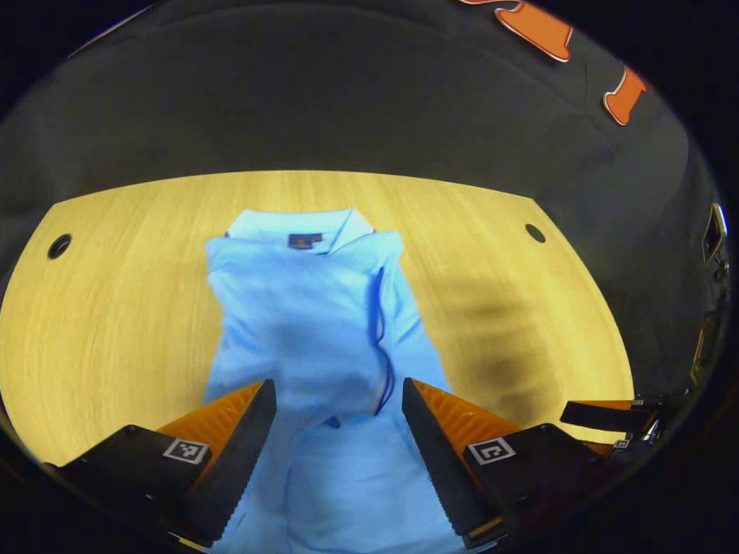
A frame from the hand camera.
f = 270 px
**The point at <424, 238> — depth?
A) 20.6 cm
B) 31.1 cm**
B

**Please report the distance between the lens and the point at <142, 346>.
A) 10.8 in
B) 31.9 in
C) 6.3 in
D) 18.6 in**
C

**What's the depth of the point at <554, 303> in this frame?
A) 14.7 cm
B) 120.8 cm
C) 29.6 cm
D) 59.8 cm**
C

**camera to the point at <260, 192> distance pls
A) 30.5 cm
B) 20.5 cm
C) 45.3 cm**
A

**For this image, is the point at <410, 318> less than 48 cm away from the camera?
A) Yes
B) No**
A

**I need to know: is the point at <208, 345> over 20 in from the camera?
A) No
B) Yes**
A

